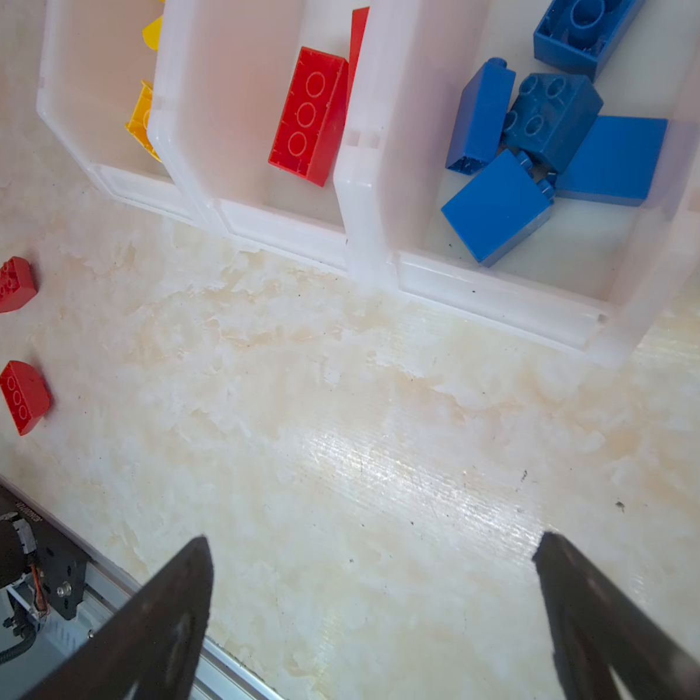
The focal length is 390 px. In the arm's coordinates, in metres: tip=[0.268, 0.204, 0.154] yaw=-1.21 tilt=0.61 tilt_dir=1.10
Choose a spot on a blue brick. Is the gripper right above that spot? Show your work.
Blue brick: at (557, 103)
Where the gripper would land: (477, 422)
Error right in the picture ≈ 0.040 m
Error up in the picture ≈ 0.142 m
Picture right, in the arm's axes = (cos(yaw), sin(yaw)) = (cos(-1.21), sin(-1.21)) = (0.353, -0.936)
Picture up, in the arm's axes = (-sin(yaw), cos(yaw)) = (0.936, 0.353)
Move = error right * picture right + error up * picture up = 0.040 * (0.353, -0.936) + 0.142 * (0.936, 0.353) = (0.147, 0.013) m
Target = tip + move = (0.268, 0.204) + (0.147, 0.013) = (0.415, 0.217) m
Distance to move = sqrt(0.147^2 + 0.013^2) = 0.148 m
Lined up (within 0.02 m)? 0.148 >= 0.02, so no
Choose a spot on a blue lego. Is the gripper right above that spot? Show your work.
Blue lego: at (503, 205)
Where the gripper would land: (477, 422)
Error right in the picture ≈ 0.018 m
Error up in the picture ≈ 0.103 m
Picture right, in the arm's axes = (cos(yaw), sin(yaw)) = (cos(-1.21), sin(-1.21)) = (0.353, -0.936)
Picture up, in the arm's axes = (-sin(yaw), cos(yaw)) = (0.936, 0.353)
Move = error right * picture right + error up * picture up = 0.018 * (0.353, -0.936) + 0.103 * (0.936, 0.353) = (0.103, 0.020) m
Target = tip + move = (0.268, 0.204) + (0.103, 0.020) = (0.371, 0.224) m
Distance to move = sqrt(0.103^2 + 0.020^2) = 0.105 m
Lined up (within 0.02 m)? 0.105 >= 0.02, so no
